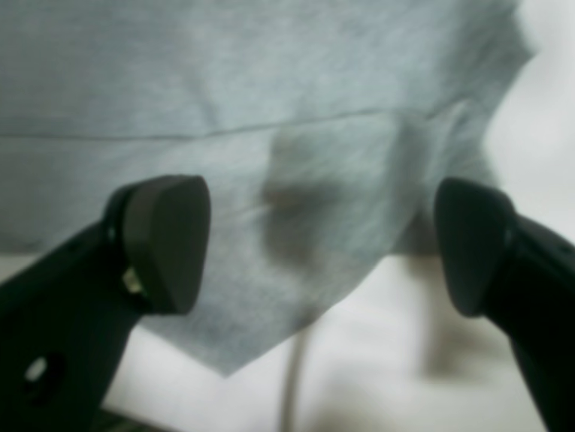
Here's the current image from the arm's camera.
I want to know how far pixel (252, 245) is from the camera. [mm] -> Around 189 mm.
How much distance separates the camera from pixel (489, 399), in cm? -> That's 14.0 cm.
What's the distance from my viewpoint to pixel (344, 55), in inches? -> Close to 6.8 in.
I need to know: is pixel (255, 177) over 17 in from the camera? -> No.
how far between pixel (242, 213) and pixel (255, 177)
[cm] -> Estimated: 2.2 cm.
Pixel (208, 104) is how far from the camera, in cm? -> It's about 21.1 cm away.
